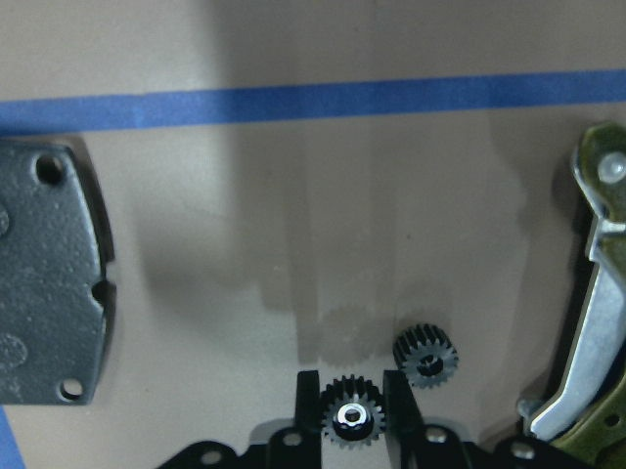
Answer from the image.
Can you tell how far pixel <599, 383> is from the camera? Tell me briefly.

Relative to the camera, pixel <599, 383> sits at a depth of 17 cm.

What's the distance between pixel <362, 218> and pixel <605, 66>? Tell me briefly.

The segment joining pixel <362, 218> and pixel <605, 66> has a length of 9 cm.

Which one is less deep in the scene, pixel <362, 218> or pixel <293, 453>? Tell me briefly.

Between pixel <362, 218> and pixel <293, 453>, the lens is nearest to pixel <293, 453>.

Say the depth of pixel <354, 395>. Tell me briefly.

The range from the camera to pixel <354, 395> is 15 cm.

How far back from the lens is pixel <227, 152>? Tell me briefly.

Along the camera's viewing axis, pixel <227, 152> is 14 cm out.

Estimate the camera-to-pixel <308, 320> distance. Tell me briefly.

From where the picture was taken, pixel <308, 320> is about 16 cm away.

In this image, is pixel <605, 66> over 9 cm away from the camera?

Yes

